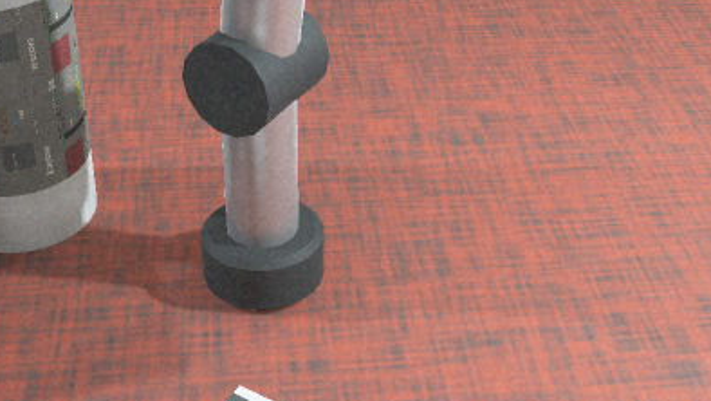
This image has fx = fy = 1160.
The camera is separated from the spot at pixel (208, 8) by 937 mm.
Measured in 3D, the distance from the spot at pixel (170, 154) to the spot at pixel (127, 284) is 132 mm.
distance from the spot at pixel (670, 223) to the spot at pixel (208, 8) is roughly 421 mm
